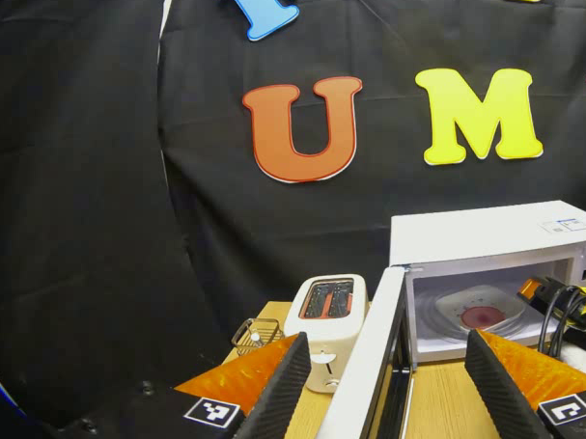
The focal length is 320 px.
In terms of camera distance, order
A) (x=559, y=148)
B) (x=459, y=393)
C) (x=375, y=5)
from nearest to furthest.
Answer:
(x=459, y=393), (x=559, y=148), (x=375, y=5)

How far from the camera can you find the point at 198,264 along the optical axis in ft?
2.739

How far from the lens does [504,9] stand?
50.9 cm

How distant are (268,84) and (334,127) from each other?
22.2 centimetres

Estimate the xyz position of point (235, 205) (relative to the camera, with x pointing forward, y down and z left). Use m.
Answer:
(0.789, -0.040, 0.152)

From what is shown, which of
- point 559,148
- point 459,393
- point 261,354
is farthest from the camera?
point 559,148

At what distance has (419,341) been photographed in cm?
46.5

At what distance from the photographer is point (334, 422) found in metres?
0.159

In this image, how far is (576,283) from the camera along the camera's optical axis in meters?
0.312

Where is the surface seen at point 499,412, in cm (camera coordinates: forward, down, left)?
(7.3, 8.4, -6.6)

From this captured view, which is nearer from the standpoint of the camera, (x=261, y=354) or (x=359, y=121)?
(x=261, y=354)

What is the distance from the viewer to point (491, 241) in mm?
369

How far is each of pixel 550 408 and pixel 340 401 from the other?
15.5 cm

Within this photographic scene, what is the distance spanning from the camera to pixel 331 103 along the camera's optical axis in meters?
0.694

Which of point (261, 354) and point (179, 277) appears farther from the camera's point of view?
point (179, 277)

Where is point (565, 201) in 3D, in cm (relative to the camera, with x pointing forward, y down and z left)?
(57.0, -4.9, -69.8)

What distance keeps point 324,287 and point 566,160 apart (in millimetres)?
711

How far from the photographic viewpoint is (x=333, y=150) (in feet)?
2.342

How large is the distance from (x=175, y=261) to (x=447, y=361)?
2.270 ft

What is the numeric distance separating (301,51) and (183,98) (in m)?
0.349

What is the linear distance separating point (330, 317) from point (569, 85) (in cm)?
88.6

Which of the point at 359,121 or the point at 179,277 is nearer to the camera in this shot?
the point at 359,121

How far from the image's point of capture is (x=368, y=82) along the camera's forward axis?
669 millimetres
